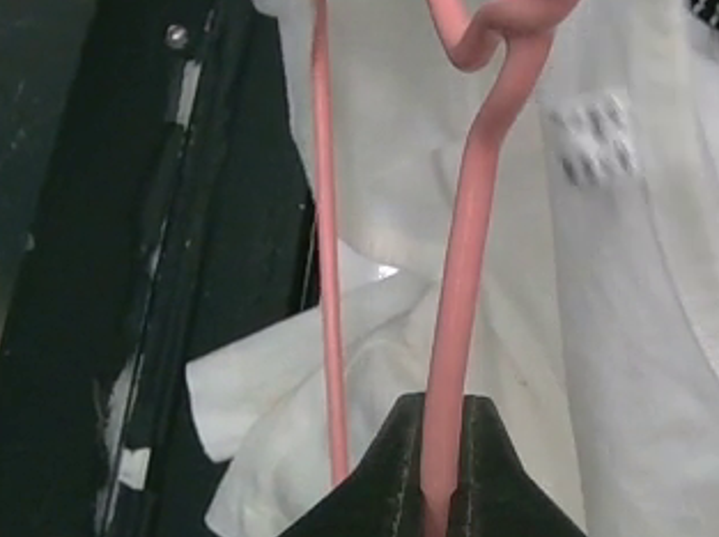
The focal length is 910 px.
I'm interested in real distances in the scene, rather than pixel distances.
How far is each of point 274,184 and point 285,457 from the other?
13.7cm

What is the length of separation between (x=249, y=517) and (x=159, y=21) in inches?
10.00

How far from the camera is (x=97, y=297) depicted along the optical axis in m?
0.40

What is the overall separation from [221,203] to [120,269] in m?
0.05

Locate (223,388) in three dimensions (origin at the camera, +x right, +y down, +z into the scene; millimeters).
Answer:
(-49, 45, 344)

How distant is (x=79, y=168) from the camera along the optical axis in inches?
16.96

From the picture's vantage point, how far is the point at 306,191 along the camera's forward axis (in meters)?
0.40

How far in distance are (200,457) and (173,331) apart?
56 mm

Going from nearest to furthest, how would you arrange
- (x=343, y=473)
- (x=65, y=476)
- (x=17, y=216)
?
(x=343, y=473) → (x=65, y=476) → (x=17, y=216)

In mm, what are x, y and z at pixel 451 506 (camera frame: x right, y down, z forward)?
(10, 26, 97)

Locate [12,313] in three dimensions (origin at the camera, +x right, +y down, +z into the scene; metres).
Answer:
(-0.146, 0.020, 0.406)

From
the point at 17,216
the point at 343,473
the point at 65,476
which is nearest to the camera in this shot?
the point at 343,473

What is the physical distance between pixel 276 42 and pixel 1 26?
146 mm

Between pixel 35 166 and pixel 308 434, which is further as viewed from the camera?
pixel 35 166

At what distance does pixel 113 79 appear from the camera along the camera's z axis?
44.9 centimetres

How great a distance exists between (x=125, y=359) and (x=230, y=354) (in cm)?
5.4

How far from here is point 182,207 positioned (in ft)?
1.34

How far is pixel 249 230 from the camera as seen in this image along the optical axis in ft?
1.31

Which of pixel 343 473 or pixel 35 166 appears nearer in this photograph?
pixel 343 473

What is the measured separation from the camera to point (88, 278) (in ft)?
1.33

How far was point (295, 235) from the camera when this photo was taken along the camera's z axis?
392 mm

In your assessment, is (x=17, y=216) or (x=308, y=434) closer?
(x=308, y=434)

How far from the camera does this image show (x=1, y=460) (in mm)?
377
